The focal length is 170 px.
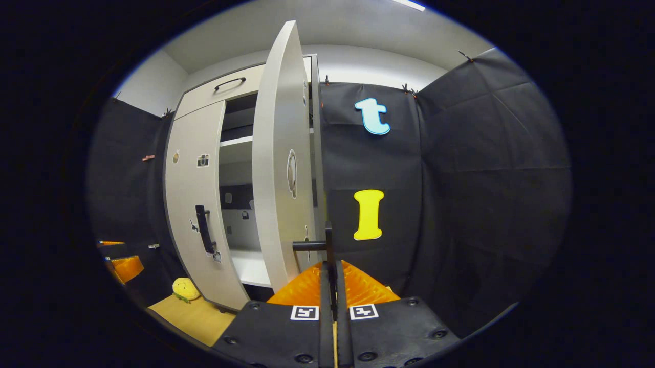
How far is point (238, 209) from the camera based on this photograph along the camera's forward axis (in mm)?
644

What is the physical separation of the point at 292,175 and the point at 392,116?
0.978 meters

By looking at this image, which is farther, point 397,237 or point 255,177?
point 397,237

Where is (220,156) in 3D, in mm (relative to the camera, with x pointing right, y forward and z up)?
(-384, 480, 129)

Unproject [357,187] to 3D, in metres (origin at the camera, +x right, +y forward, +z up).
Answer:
(0.151, 0.853, 0.004)

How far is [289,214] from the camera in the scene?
138mm

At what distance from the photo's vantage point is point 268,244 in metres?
0.102

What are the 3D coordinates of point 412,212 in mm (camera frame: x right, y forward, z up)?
(498, 872, -167)

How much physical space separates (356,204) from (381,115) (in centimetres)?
62.6

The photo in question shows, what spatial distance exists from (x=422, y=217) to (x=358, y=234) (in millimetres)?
412

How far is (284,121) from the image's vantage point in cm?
13.3

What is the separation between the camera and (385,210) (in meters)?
0.862

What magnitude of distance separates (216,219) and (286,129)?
13.96 inches

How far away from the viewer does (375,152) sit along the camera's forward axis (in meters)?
0.864

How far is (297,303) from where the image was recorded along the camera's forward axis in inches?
2.82

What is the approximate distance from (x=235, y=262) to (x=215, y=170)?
387 mm

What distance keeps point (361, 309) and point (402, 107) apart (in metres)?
1.182

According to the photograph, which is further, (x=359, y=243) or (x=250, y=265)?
(x=359, y=243)

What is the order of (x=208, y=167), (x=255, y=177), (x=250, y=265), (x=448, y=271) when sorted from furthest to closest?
1. (x=448, y=271)
2. (x=250, y=265)
3. (x=208, y=167)
4. (x=255, y=177)

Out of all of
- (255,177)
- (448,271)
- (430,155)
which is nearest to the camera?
(255,177)

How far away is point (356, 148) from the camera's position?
0.856 meters

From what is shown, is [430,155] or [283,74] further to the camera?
[430,155]

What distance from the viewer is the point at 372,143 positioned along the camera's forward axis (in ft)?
2.831
